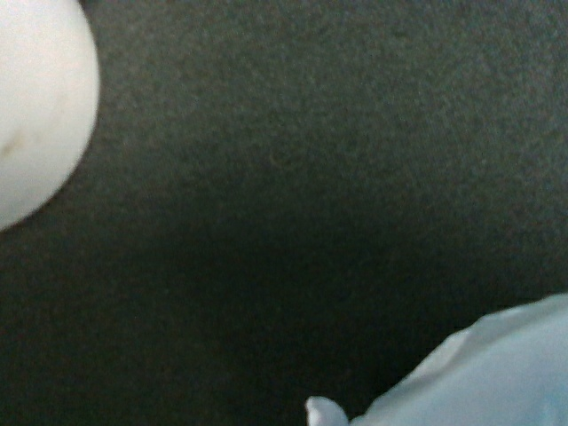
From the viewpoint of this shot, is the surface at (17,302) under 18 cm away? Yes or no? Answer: yes
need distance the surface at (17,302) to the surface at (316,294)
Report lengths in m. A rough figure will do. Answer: 0.06 m
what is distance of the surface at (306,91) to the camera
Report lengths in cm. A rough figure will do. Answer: 10 cm
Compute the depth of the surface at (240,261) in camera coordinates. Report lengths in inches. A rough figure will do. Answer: 4 in
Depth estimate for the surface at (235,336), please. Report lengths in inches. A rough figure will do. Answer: 4 in
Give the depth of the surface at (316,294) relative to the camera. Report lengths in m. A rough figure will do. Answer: 0.10 m
